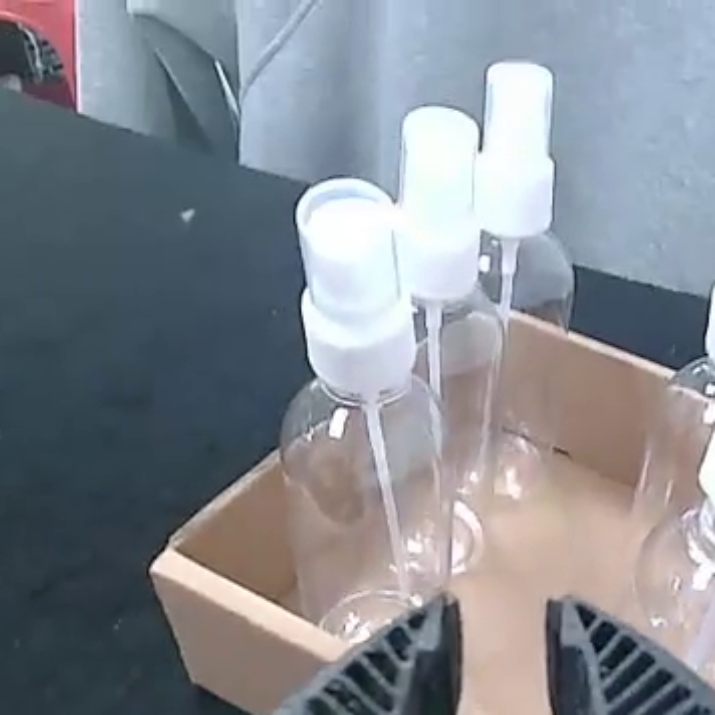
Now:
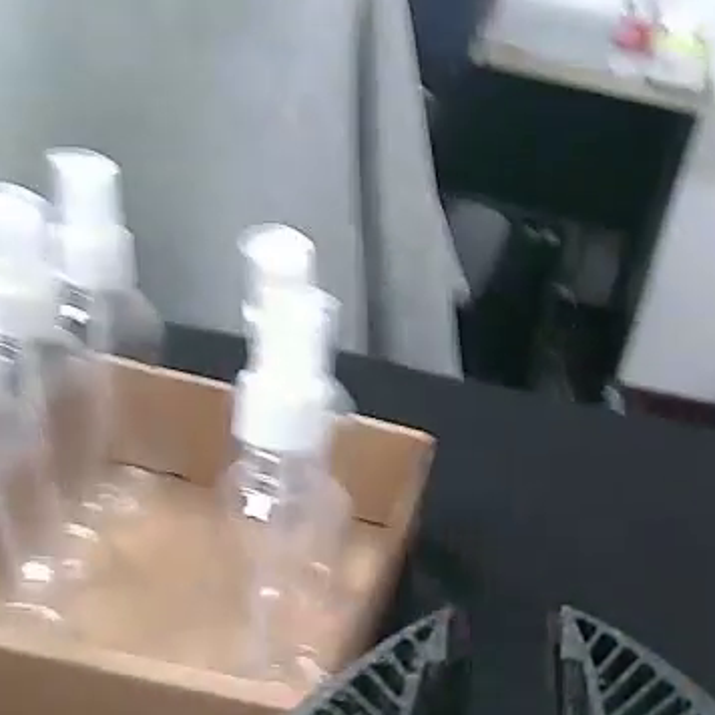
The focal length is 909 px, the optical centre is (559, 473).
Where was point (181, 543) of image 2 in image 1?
[563, 541]
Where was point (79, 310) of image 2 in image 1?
[489, 258]
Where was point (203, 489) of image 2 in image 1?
[590, 474]
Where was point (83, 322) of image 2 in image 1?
[489, 272]
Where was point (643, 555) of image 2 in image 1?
out of view
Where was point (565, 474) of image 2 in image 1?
out of view
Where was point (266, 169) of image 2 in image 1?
[680, 82]
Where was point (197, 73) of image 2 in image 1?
out of view
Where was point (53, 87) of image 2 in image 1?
out of view
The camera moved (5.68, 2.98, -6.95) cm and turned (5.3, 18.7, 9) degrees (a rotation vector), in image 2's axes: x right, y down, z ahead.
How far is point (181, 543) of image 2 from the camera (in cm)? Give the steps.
In image 1: (563, 541)
Lens distortion: small
Corrected for the turn = (563, 541) rotated by (-5.3, -18.7, -9) degrees = (274, 656)
Disparity in y = 656 - 543 = 113 px
Pixels from centre = 656 - 473 = 183 px
Depth = (focal length * move down - pixels from centre * move ahead) / disparity = (909 * 2.98 - 183 * (-6.95)) / 113 = (2708.82 - (-1271.85)) / 113 = 3980.67 / 113 = 35.2 cm
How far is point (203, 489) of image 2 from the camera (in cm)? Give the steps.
In image 1: (590, 474)
Lens distortion: small
Corrected for the turn = (590, 474) rotated by (-5.3, -18.7, -9) degrees = (293, 580)
Disparity in y = 580 - 489 = 91 px
Pixels from centre = 580 - 473 = 107 px
Depth = (focal length * move down - pixels from centre * move ahead) / disparity = (909 * 2.98 - 107 * (-6.95)) / 91 = (2708.82 - (-743.65)) / 91 = 3452.47 / 91 = 37.9 cm
